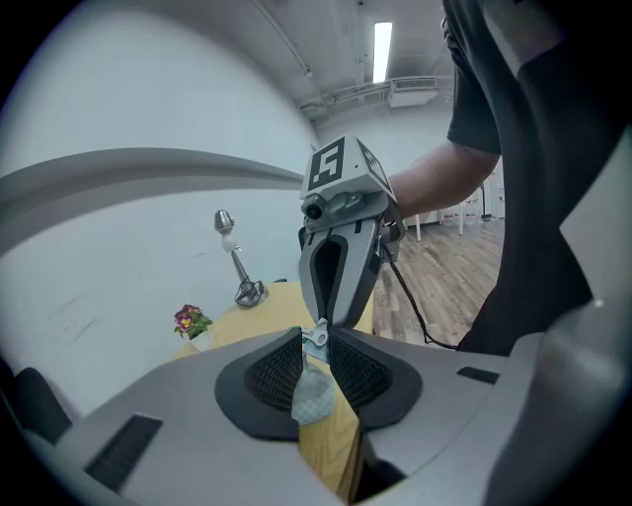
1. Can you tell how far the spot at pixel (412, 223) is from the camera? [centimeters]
It's about 299.3 centimeters away.
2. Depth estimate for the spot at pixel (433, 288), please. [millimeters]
The depth is 1246 millimeters.
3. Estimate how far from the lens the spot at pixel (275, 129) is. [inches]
That's 50.9 inches.
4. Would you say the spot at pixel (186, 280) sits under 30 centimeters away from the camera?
No.
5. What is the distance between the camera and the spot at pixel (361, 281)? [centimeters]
About 10.9 centimeters from the camera.
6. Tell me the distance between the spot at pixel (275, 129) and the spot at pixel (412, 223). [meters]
I'd say 3.189 meters.
